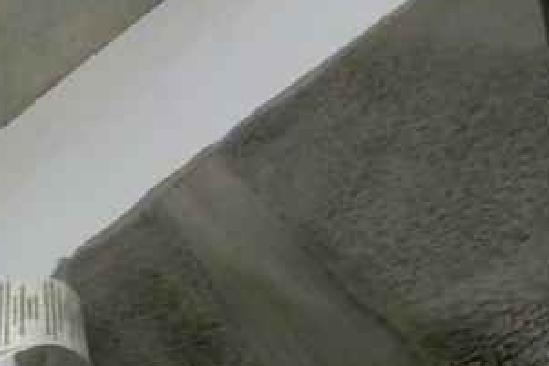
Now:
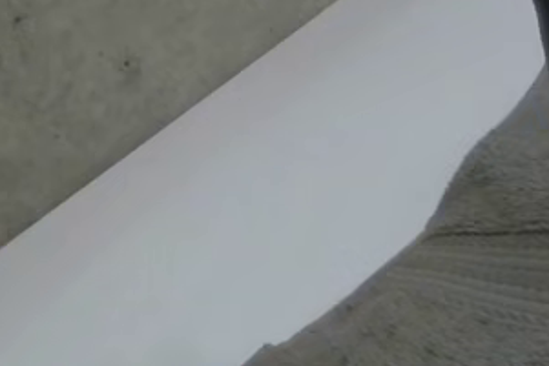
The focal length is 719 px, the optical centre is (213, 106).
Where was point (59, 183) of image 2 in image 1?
out of view
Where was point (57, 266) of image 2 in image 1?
out of view
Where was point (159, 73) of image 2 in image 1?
out of view
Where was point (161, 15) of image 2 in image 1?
out of view
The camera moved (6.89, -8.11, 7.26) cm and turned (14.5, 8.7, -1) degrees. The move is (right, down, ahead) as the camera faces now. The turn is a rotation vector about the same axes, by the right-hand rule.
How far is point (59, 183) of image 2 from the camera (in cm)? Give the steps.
In image 1: out of view, so can't triangulate
Depth by eye ≈ 67.8 cm
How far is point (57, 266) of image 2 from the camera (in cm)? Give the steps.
In image 1: out of view, so can't triangulate
Depth by eye ≈ 54.5 cm
